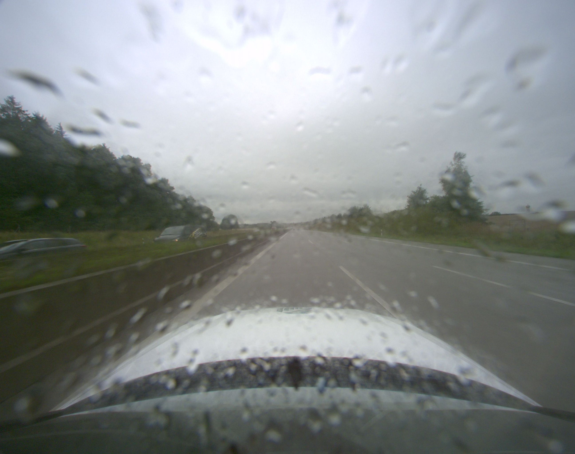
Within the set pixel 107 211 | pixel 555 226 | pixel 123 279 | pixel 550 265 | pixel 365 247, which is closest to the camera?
pixel 123 279

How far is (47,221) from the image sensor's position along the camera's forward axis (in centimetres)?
3362

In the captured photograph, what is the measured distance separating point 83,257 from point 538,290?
1051 centimetres

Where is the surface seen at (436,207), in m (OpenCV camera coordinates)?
(24.53, -3.11, 36.41)

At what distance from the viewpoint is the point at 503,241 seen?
16329 millimetres

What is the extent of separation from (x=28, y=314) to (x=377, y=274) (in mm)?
7087

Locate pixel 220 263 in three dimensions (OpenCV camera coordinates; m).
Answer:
(-2.58, 1.37, 7.84)

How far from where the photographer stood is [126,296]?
3.51m

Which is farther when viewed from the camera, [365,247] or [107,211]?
[107,211]

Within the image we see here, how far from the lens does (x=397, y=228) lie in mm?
36111

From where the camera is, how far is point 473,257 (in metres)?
10.2

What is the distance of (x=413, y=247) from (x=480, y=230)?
16546 millimetres

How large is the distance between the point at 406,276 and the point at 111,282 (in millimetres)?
6971

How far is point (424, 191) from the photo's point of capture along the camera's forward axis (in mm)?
47743

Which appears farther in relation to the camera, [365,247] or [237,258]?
[365,247]

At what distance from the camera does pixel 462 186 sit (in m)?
31.9

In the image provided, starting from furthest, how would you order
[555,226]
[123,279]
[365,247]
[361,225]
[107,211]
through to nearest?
[361,225] > [107,211] > [555,226] > [365,247] > [123,279]

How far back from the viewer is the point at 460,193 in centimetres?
3144

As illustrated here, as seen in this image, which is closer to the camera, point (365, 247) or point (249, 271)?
point (249, 271)

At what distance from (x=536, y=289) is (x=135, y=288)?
334 inches

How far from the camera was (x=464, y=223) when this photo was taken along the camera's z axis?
95.1ft

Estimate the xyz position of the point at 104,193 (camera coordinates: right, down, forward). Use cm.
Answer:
(-4429, -751, 5097)

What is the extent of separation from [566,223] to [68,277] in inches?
1090
